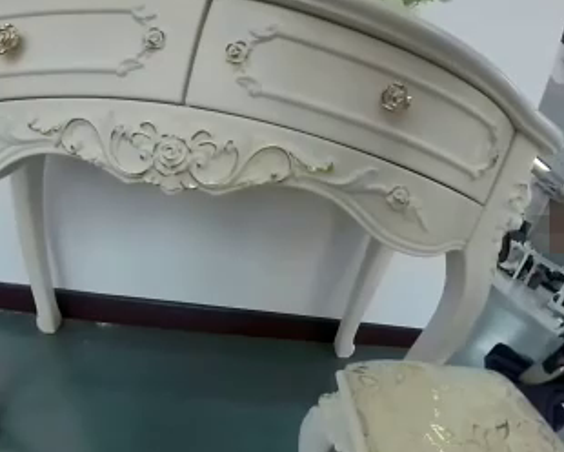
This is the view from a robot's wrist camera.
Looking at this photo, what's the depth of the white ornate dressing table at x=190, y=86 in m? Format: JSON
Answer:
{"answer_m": 0.292}
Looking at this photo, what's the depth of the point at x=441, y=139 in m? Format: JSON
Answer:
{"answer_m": 0.295}
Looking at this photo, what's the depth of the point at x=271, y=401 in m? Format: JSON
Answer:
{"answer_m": 0.640}
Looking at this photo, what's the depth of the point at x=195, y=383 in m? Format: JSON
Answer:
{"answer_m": 0.656}
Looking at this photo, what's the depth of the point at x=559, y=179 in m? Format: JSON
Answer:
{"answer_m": 4.070}
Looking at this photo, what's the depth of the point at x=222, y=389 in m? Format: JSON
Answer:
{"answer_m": 0.657}
